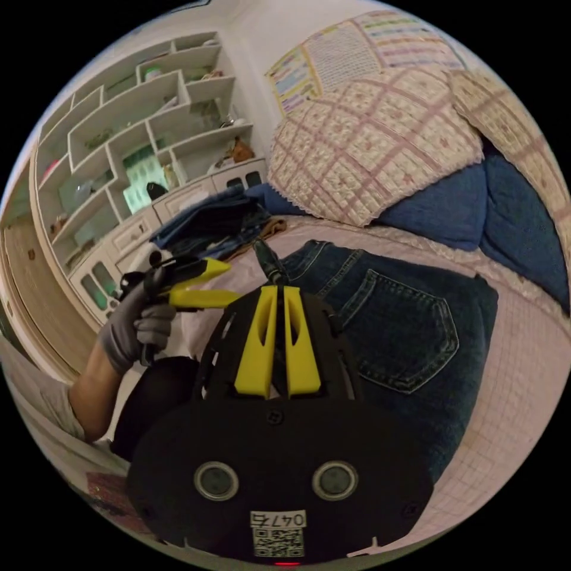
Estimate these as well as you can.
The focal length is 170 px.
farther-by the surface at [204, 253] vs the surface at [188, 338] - 29 centimeters
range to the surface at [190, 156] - 142 centimeters
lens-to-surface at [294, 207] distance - 89 centimeters
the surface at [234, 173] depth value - 142 centimeters
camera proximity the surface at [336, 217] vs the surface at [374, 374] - The surface at [374, 374]
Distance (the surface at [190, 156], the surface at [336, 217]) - 201 centimeters
